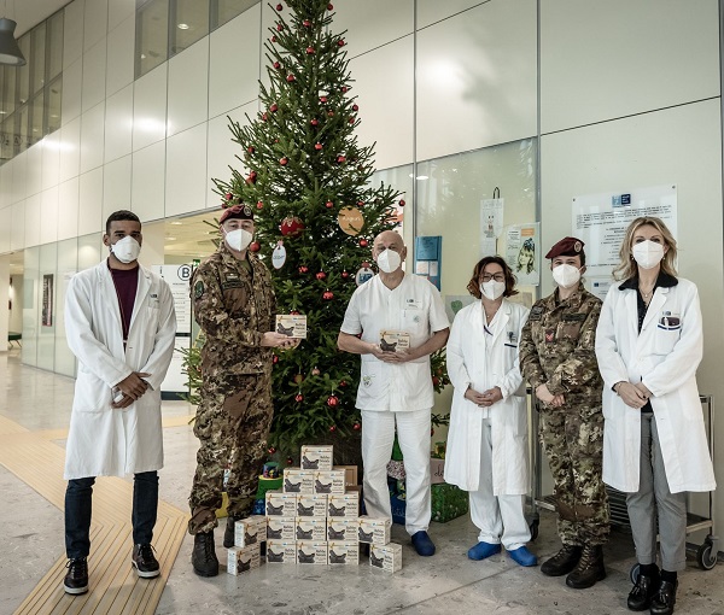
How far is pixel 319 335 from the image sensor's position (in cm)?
382

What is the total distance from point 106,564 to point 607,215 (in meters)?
3.52

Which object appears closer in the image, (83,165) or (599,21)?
(599,21)

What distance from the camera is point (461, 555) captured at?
338cm

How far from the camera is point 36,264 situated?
14133 millimetres

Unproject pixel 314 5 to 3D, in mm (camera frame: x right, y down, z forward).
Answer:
(-318, -2020, 4113)

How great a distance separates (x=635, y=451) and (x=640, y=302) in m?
0.67

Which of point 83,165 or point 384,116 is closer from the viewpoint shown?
point 384,116

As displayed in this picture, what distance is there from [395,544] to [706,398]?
1.81 metres

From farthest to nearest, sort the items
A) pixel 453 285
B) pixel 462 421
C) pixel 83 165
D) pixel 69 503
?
pixel 83 165
pixel 453 285
pixel 462 421
pixel 69 503

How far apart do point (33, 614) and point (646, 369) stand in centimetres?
284

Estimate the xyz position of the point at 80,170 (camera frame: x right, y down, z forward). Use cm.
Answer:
(-548, -266, 1197)

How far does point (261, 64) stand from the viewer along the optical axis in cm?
704

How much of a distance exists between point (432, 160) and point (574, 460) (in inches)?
114

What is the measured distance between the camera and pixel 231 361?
3.10m

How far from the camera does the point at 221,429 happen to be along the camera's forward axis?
122 inches

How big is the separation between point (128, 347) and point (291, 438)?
47.1 inches

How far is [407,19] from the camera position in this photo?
5348mm

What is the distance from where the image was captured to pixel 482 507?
3.39 metres

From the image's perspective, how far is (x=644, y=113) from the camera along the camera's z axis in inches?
146

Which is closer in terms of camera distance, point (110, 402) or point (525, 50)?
point (110, 402)

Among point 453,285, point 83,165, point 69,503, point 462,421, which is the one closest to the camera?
point 69,503

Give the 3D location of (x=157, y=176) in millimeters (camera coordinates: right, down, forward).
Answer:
(-3068, -1964, 9234)
